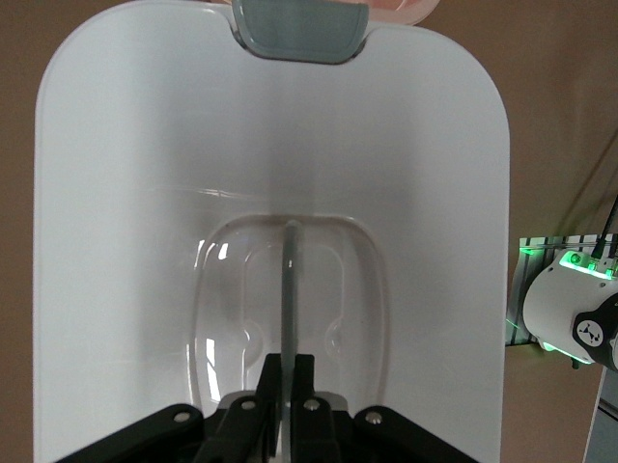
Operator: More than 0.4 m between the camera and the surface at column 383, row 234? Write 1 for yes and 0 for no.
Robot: 0
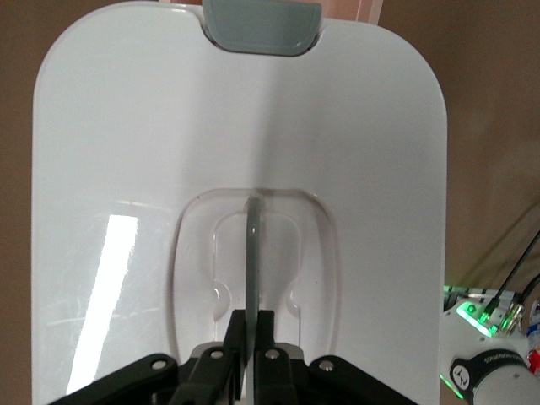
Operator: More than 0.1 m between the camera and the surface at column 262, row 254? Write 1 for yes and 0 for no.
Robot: 1
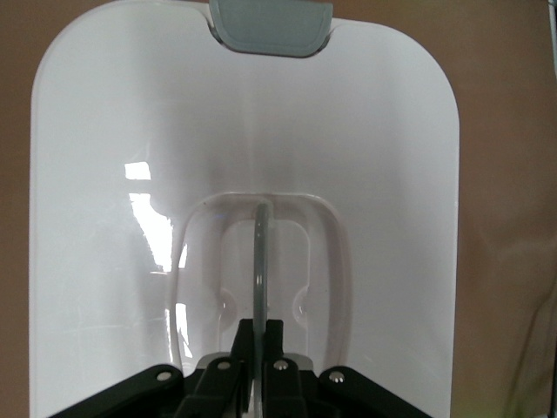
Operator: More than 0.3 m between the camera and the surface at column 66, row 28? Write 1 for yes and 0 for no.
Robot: 0
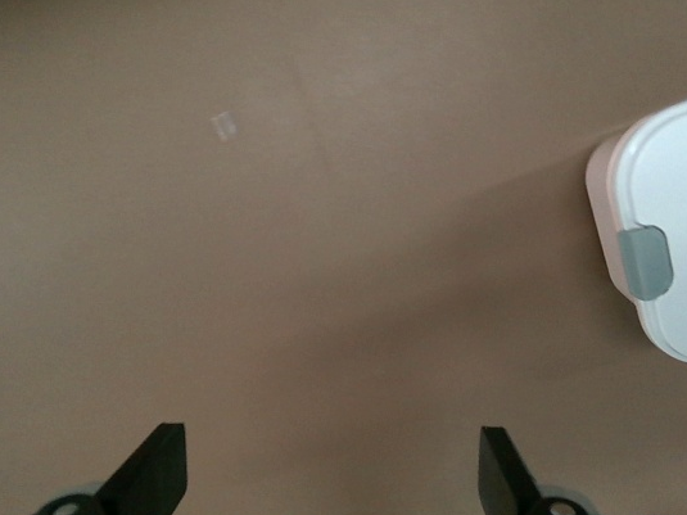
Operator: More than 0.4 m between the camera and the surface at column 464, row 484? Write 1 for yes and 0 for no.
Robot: 1
